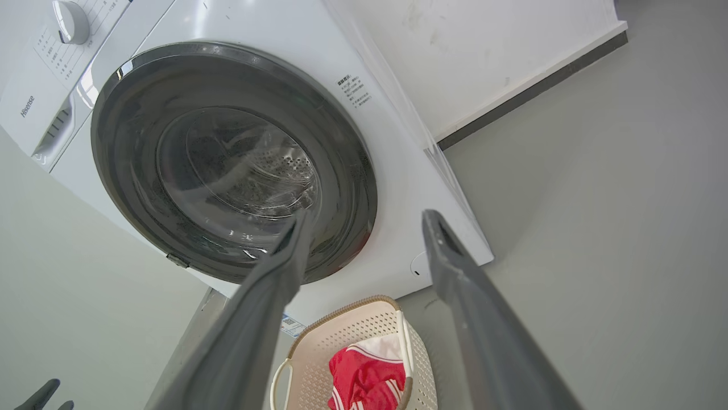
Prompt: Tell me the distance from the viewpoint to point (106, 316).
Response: 1.058m

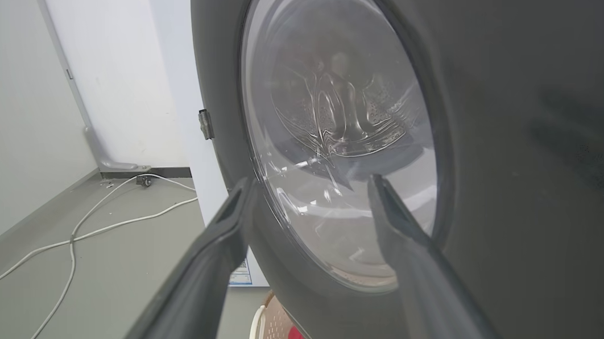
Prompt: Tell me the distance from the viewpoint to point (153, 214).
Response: 1.026m

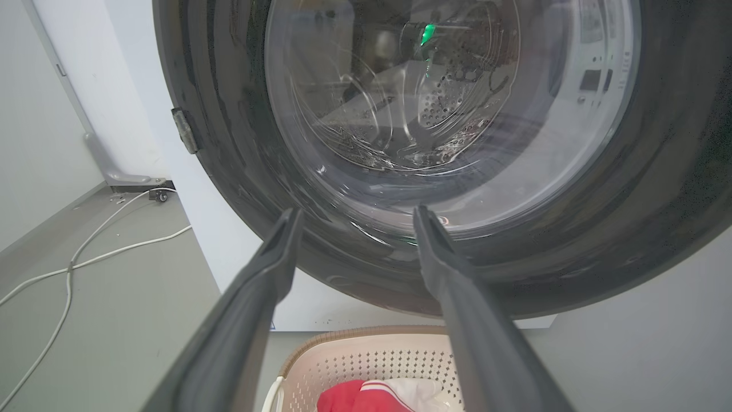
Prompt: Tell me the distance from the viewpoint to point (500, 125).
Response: 0.352m

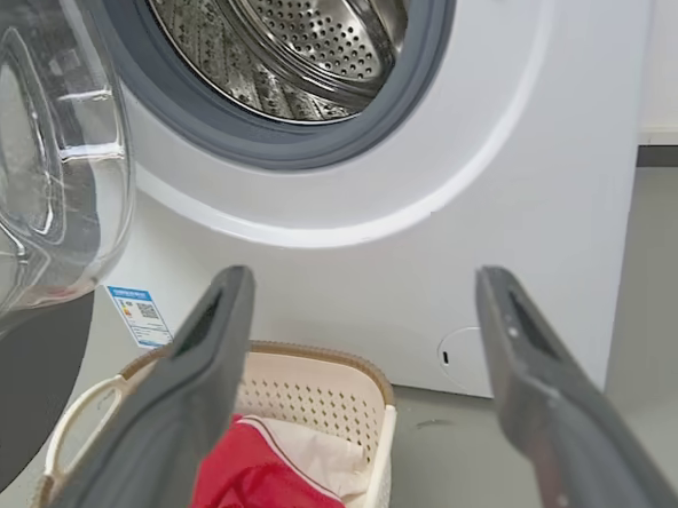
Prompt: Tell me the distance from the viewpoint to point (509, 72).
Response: 0.424m

